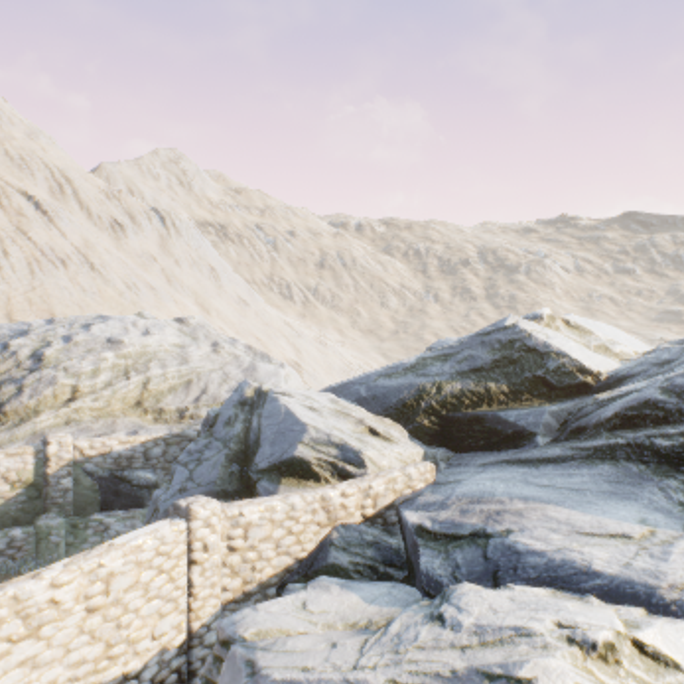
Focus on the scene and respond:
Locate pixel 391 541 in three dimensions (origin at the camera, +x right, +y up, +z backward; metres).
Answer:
(1.13, -4.29, -13.75)

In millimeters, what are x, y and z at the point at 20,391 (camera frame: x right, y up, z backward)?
(-11472, -1752, -24320)

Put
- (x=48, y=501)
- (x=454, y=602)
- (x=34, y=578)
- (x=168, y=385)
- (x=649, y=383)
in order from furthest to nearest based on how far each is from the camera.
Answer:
(x=168, y=385) > (x=48, y=501) > (x=649, y=383) > (x=34, y=578) > (x=454, y=602)

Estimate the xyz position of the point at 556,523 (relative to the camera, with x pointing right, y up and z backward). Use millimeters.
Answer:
(3751, -3135, -10704)

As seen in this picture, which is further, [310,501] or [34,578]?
[310,501]

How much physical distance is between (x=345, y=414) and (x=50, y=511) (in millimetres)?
8799

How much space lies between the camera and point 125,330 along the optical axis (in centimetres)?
3009

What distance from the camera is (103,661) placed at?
10507 millimetres

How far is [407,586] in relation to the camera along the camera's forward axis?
1204 cm

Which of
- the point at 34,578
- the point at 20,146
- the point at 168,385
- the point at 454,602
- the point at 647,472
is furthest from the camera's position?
the point at 20,146

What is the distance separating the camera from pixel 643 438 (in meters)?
13.3

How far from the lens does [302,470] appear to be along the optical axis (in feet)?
49.8

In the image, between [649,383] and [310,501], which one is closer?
[310,501]

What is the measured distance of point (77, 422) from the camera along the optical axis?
2369 centimetres

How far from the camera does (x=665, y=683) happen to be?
635cm

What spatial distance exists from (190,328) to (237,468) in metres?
17.3

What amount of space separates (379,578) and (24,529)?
33.9 feet

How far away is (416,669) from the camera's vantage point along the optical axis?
6.30 metres

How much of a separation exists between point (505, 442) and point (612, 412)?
3355 mm

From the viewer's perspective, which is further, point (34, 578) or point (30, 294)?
point (30, 294)

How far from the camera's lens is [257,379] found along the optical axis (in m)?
28.5

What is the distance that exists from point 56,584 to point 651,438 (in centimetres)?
1141

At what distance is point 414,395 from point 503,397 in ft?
8.87
